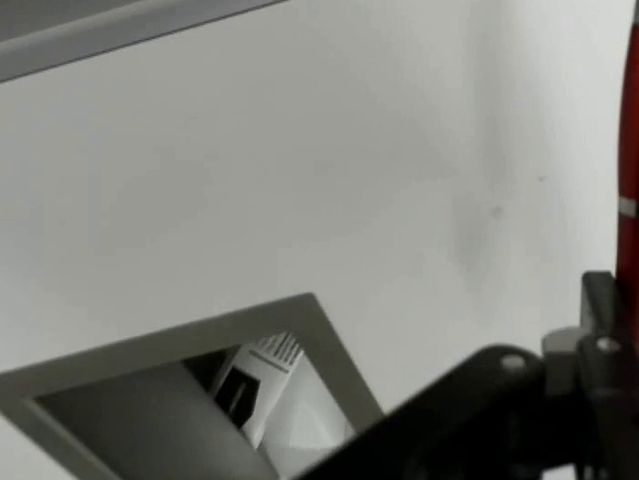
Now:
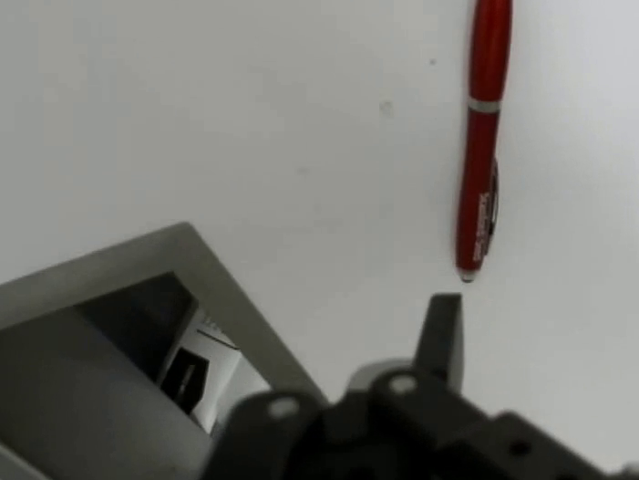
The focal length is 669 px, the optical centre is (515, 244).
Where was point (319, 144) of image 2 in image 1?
[434, 238]
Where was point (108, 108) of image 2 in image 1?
[265, 203]
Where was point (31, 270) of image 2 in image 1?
[170, 325]
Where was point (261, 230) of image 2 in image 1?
[371, 301]
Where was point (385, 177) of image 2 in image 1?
[483, 265]
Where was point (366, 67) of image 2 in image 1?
[485, 181]
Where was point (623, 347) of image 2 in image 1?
out of view
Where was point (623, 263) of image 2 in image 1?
out of view
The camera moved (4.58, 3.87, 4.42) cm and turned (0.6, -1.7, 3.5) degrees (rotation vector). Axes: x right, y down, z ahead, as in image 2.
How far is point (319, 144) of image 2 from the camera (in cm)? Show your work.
Match in image 1: (434, 238)
Lens distortion: small
Without the rotation = (434, 238) rotated by (-0.6, 1.7, -3.5) degrees = (454, 249)
Disparity in x = 454 - 319 = 135 px
Pixels from centre = 454 - 515 = -61 px
Depth = (focal length * move right - pixels from centre * move ahead) / disparity = (669 * 4.58 - (-61) * 4.42) / 135 = (3064.02 - (-269.62)) / 135 = 3333.64 / 135 = 24.7 cm
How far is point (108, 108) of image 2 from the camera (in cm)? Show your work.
Match in image 1: (265, 203)
Lens distortion: small
Without the rotation = (265, 203) rotated by (-0.6, 1.7, -3.5) degrees = (286, 225)
Disparity in x = 286 - 108 = 178 px
Pixels from centre = 286 - 515 = -229 px
Depth = (focal length * move right - pixels from centre * move ahead) / disparity = (669 * 4.58 - (-229) * 4.42) / 178 = (3064.02 - (-1012.18)) / 178 = 4076.2 / 178 = 22.9 cm
